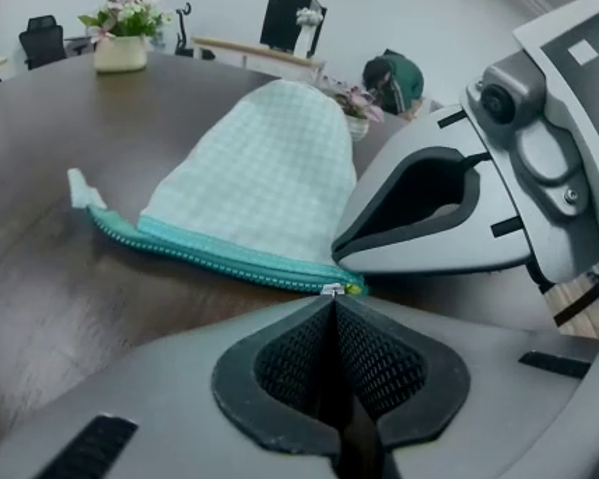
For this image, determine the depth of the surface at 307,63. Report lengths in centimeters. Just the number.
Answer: 116.9
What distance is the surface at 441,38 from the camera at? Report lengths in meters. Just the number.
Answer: 1.692
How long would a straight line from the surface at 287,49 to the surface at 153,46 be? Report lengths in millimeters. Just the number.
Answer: 3185
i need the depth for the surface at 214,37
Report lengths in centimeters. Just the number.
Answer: 239.3
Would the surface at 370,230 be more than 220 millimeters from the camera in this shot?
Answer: no
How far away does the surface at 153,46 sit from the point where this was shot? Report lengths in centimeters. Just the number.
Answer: 236.8
